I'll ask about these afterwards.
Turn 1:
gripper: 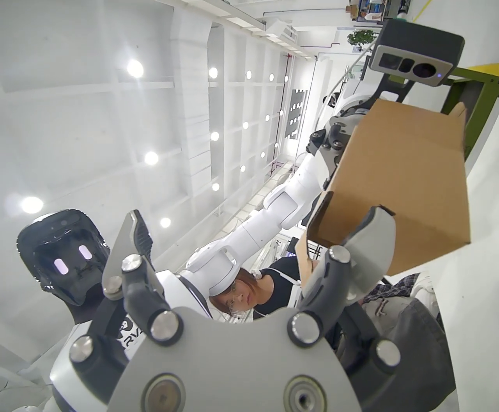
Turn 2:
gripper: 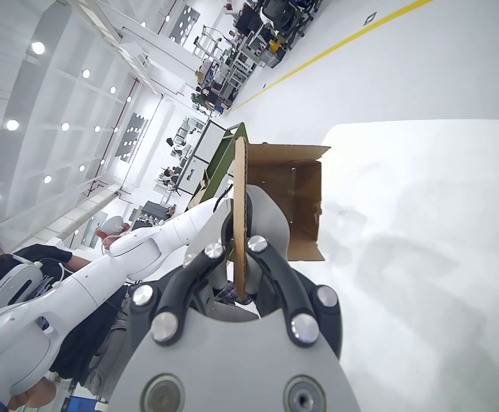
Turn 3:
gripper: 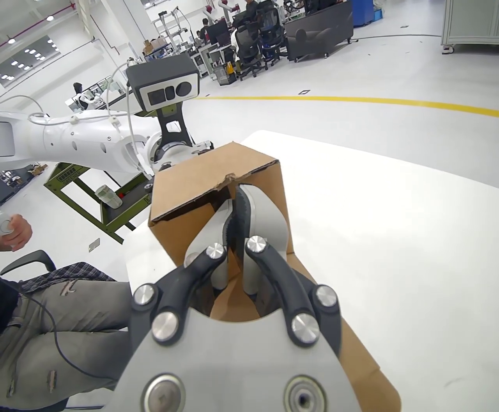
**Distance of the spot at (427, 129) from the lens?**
around 1.19 m

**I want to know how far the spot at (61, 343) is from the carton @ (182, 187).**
around 0.66 m

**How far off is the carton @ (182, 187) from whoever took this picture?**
around 0.12 m

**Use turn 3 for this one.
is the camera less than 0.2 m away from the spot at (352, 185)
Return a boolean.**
false

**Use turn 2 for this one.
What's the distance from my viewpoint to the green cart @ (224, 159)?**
around 0.94 m

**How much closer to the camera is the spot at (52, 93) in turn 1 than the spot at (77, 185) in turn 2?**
2.94 m

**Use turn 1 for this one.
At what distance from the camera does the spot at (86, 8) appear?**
around 2.53 m

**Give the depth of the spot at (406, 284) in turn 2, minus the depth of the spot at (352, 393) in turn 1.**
0.22 m

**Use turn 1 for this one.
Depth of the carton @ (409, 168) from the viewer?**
around 0.12 m

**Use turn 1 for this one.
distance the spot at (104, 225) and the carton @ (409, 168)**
around 4.60 m

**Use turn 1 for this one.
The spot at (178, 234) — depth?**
around 5.16 m

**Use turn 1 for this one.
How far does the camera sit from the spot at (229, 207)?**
around 6.53 m

